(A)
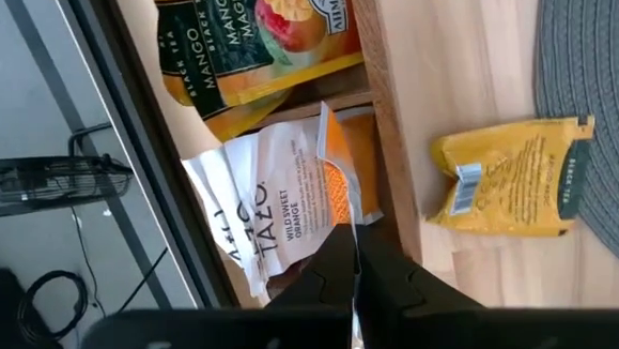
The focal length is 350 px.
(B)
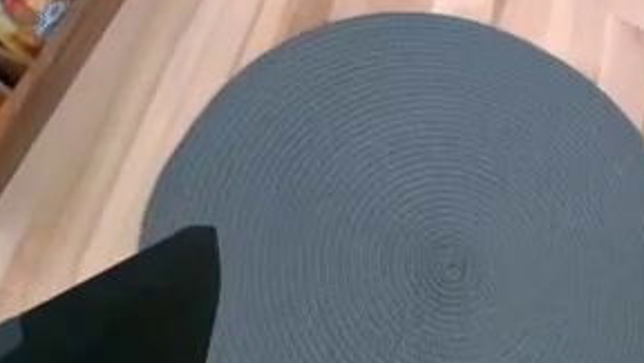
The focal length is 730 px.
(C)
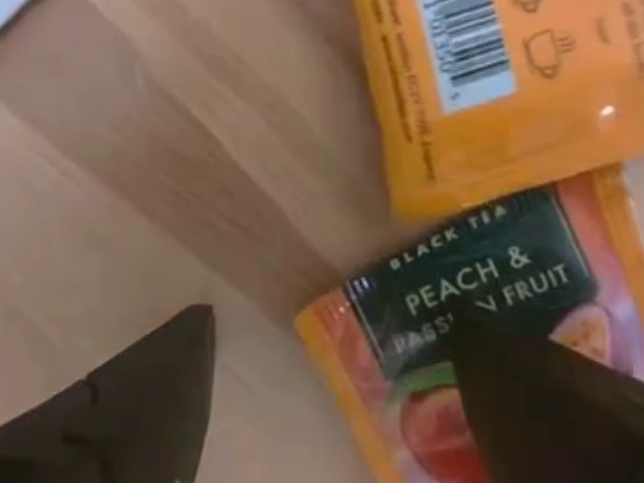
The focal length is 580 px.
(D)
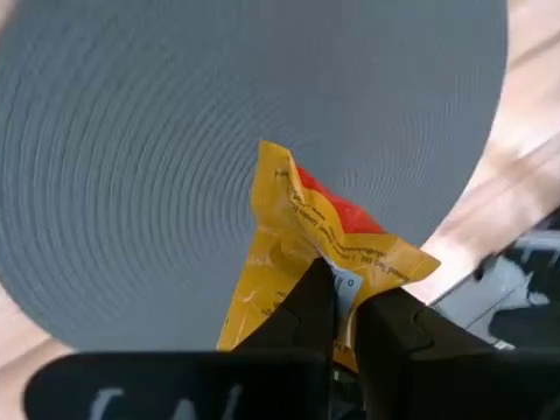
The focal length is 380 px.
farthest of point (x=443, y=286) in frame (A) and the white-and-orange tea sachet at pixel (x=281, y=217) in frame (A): The white-and-orange tea sachet at pixel (x=281, y=217) in frame (A)
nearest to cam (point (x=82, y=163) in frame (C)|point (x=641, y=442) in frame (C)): Point (x=641, y=442) in frame (C)
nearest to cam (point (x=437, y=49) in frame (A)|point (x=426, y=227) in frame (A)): Point (x=437, y=49) in frame (A)
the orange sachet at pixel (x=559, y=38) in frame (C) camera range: 0.10 m
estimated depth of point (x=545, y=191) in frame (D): 0.50 m
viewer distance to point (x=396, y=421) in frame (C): 0.11 m
